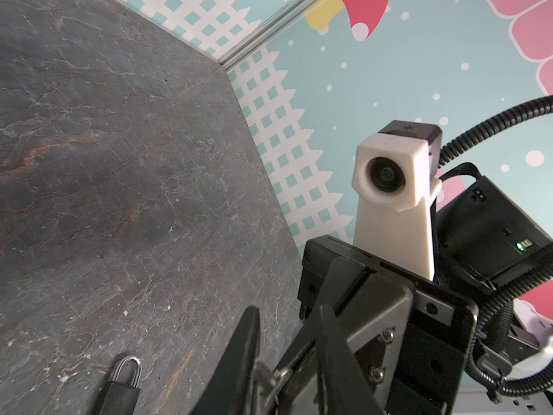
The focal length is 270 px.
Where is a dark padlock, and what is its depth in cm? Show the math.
Location: (118, 400)
Endpoints: (105, 383), (138, 396)
Size in pixels = √((138 − 105)² + (396 − 383)²) = 35 px
Real size ≈ 3.1 cm
Depth = focal length × real size / size in pixels = 270 × 3.1 / 35 = 23.9 cm
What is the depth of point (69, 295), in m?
0.241
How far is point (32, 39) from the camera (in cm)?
31.2
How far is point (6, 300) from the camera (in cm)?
20.7
